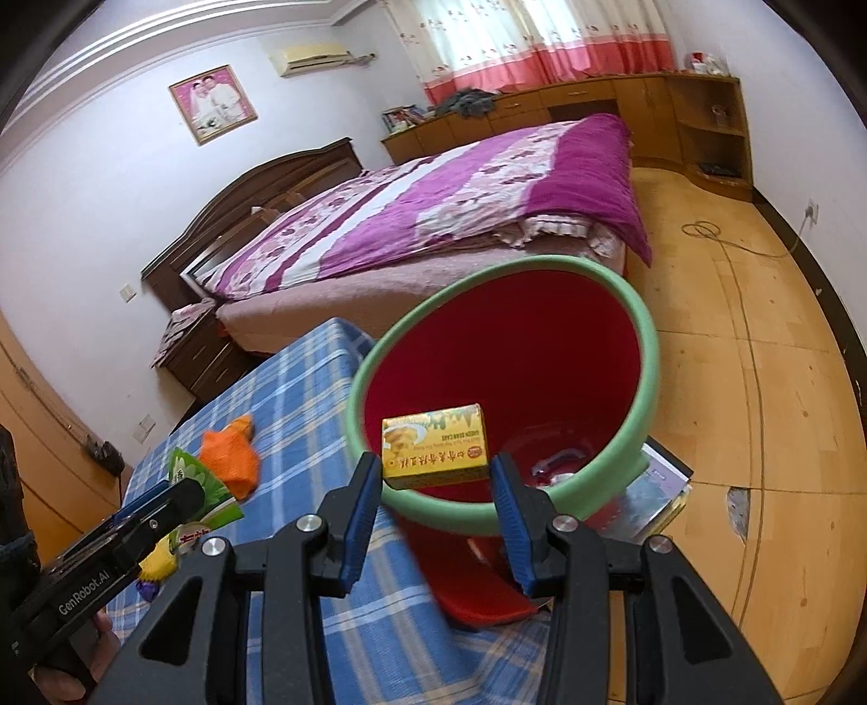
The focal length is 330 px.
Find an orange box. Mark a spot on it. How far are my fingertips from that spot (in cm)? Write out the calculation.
Where the fingertips would meet: pixel (437, 468), depth ~ 12.9 cm
Orange box: pixel (432, 449), depth ~ 12.3 cm
Ahead = object depth - fingertip depth = 12.3 - 12.9 = -0.6 cm
Right of the fingertips ~ -0.2 cm
Down from the fingertips ~ -0.9 cm
Total distance = sqrt(ahead**2 + right**2 + down**2) = sqrt((-0.6)**2 + (-0.2)**2 + (-0.9)**2) = 1.1 cm
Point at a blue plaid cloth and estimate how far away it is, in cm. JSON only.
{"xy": [393, 647], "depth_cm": 14.5}
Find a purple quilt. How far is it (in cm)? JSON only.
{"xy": [426, 218], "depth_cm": 72.9}
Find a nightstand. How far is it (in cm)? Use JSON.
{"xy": [206, 360], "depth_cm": 152.3}
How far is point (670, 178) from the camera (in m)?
1.59
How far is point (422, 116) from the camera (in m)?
2.63
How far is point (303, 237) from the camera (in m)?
1.61
